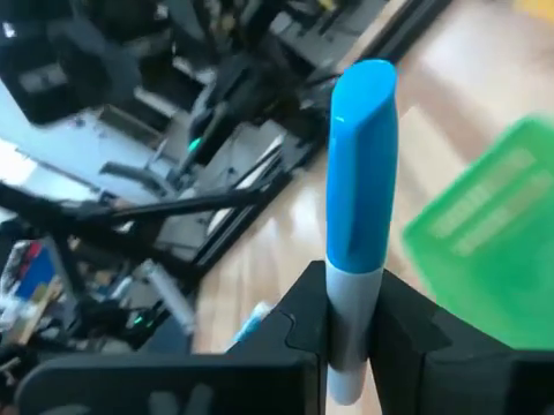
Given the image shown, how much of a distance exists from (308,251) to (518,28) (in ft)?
1.045

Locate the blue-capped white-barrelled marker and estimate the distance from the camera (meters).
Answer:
[361,196], 0.064 meters

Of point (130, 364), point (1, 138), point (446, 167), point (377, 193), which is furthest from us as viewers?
point (1, 138)

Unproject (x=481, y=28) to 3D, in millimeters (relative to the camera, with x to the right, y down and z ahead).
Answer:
(216, -190, 375)

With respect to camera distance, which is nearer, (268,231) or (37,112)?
(37,112)

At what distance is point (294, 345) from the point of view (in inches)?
2.36

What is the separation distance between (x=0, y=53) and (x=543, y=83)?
39.6cm

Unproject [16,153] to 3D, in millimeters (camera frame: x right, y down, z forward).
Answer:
(-2496, -516, 3797)

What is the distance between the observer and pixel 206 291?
0.683 m

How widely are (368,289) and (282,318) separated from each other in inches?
0.74

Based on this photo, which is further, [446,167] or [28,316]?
[28,316]

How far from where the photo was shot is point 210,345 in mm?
565

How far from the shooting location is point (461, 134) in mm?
333

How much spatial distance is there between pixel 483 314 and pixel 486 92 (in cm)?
21.2

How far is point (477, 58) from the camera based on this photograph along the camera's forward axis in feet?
1.185

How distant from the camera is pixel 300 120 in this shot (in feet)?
1.797

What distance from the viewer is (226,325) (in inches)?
21.57

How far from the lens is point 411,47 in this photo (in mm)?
478
